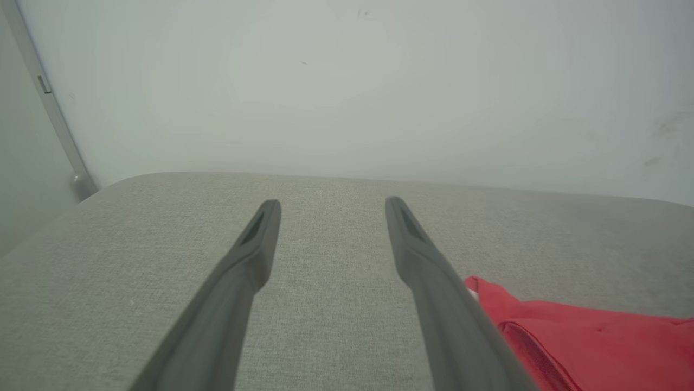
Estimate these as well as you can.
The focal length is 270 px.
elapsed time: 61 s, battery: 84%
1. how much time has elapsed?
61 seconds have elapsed.
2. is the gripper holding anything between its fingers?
no, there's nothing between the fingers.
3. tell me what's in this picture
two dark grey gripper fingers reach over a grey-beige surface with some red fabric at the lower right and a pale wall behind.
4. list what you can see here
gripper fingers, red fabric, grey-beige surface, pale wall
5. What's the range from the camera to the garment at (585, 342)?
That's 178 mm.
